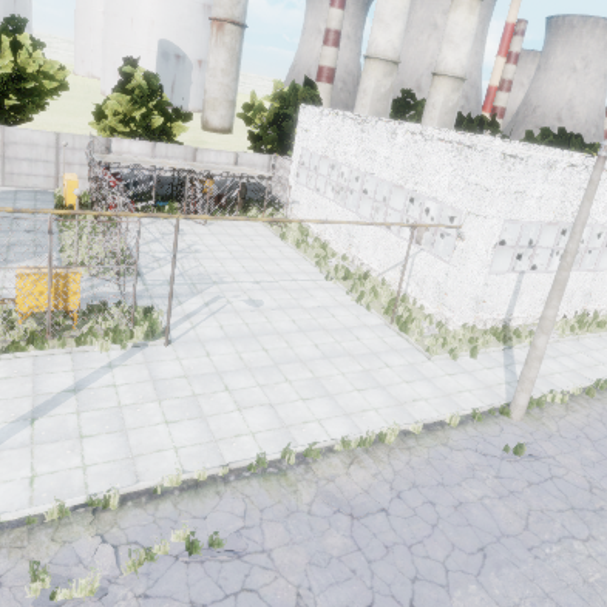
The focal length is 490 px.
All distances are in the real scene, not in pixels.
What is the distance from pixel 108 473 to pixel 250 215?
23.9 m

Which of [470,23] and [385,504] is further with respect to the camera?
[470,23]

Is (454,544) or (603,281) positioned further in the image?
(603,281)

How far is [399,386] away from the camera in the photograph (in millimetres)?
16901

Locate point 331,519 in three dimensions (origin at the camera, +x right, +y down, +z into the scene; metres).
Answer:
(0.65, 4.68, 11.51)

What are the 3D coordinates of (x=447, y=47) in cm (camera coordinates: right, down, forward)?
(1172, -2094, 3754)

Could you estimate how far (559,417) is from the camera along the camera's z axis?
16.7 metres

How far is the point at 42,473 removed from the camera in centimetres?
1153

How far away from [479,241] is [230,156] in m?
22.0

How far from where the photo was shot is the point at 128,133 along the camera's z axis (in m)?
33.9

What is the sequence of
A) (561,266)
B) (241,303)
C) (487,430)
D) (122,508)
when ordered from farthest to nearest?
(241,303)
(487,430)
(561,266)
(122,508)

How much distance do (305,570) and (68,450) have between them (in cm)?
608

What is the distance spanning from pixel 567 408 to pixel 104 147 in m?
30.2

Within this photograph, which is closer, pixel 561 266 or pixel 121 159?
pixel 561 266

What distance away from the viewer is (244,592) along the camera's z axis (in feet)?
32.0

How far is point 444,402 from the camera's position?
16484 millimetres

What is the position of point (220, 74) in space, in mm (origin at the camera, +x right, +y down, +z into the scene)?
(-13054, -36251, 74993)

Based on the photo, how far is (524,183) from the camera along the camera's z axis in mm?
19734

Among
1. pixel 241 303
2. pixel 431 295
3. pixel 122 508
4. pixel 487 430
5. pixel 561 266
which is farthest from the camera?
pixel 431 295

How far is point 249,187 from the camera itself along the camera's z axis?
37.9 m

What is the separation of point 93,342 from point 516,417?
13.8 meters

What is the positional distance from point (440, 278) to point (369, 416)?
9.24 m

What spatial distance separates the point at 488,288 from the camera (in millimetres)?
21520
